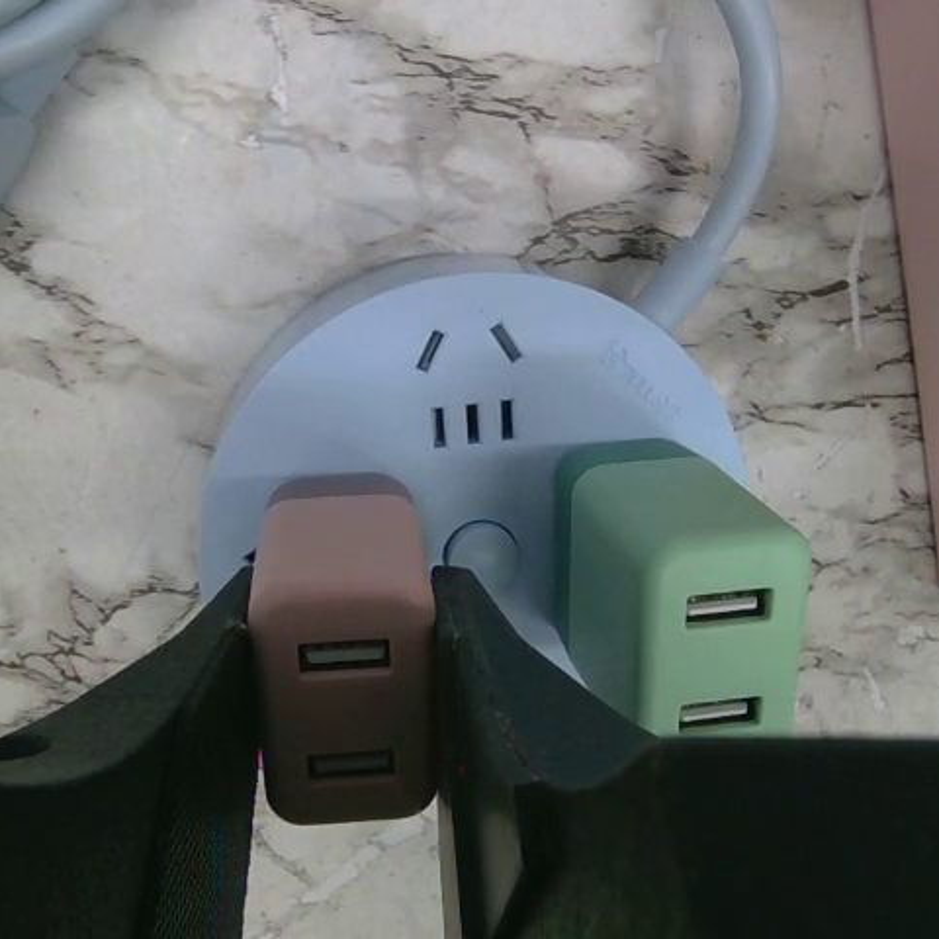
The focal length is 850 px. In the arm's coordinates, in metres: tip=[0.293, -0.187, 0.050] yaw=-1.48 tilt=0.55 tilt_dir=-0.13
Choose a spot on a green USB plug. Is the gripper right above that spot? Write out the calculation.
Green USB plug: pixel (679, 556)
Going straight down, the gripper lands at: (355, 585)
Error right in the picture ≈ 0.041 m
Error up in the picture ≈ 0.018 m
Picture right, in the arm's axes = (cos(yaw), sin(yaw)) = (cos(-1.48), sin(-1.48)) = (0.091, -0.996)
Picture up, in the arm's axes = (-sin(yaw), cos(yaw)) = (0.996, 0.091)
Move = error right × picture right + error up × picture up = 0.041 × (0.091, -0.996) + 0.018 × (0.996, 0.091) = (0.022, -0.039) m
New position = tip + move = (0.293, -0.187) + (0.022, -0.039) = (0.315, -0.226) m
Distance to move = √(0.022² + (-0.039)²) = 0.045 m
Lined up (within 0.02 m)? 0.045 ≥ 0.02, so no
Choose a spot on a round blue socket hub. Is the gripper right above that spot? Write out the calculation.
Round blue socket hub: pixel (460, 366)
Going straight down, the gripper lands at: (355, 585)
Error right in the picture ≈ 0.018 m
Error up in the picture ≈ 0.037 m
Picture right, in the arm's axes = (cos(yaw), sin(yaw)) = (cos(-1.48), sin(-1.48)) = (0.091, -0.996)
Picture up, in the arm's axes = (-sin(yaw), cos(yaw)) = (0.996, 0.091)
Move = error right × picture right + error up × picture up = 0.018 × (0.091, -0.996) + 0.037 × (0.996, 0.091) = (0.038, -0.015) m
New position = tip + move = (0.293, -0.187) + (0.038, -0.015) = (0.331, -0.202) m
Distance to move = √(0.038² + (-0.015)²) = 0.041 m
Lined up (within 0.02 m)? 0.041 ≥ 0.02, so no
